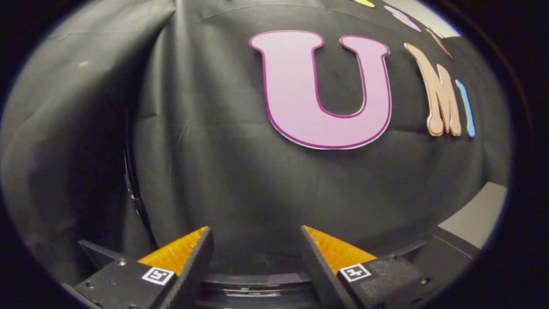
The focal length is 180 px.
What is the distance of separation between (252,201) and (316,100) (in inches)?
11.09

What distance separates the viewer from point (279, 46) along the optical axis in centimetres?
31.7

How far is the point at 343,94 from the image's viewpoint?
35.7cm

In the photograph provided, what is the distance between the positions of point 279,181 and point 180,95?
29.5 cm

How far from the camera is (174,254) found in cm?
8.6

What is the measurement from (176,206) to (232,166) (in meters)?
0.170

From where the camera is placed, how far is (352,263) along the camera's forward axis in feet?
0.269

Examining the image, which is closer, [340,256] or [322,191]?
[340,256]

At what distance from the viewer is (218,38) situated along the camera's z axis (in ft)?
1.016

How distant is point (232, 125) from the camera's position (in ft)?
1.126

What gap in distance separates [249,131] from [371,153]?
28.4 cm

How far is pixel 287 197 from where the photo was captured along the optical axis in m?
0.367

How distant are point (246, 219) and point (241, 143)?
190mm

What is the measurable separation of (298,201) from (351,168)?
0.480 feet

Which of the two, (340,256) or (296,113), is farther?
(296,113)

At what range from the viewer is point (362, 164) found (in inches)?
14.68

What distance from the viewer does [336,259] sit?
0.090 metres

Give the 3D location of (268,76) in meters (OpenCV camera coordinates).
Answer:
(-0.010, -0.186, 0.335)

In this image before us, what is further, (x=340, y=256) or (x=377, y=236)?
(x=377, y=236)

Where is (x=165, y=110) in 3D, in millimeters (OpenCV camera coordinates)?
(-222, -107, 302)

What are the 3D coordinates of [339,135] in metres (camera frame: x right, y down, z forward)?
(0.138, -0.047, 0.355)
